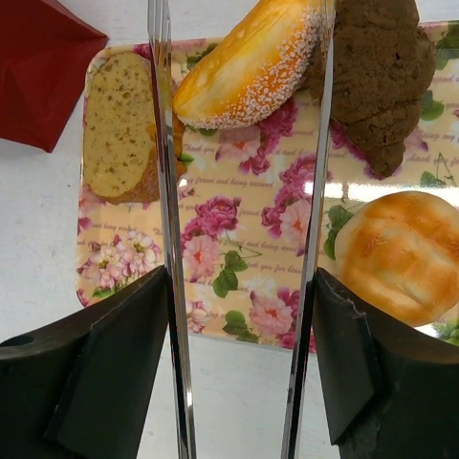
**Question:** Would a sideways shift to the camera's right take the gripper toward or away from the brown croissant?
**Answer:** toward

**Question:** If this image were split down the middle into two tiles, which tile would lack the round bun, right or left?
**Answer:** left

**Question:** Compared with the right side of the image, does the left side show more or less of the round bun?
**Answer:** less

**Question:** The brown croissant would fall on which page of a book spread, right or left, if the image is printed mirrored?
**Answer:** left

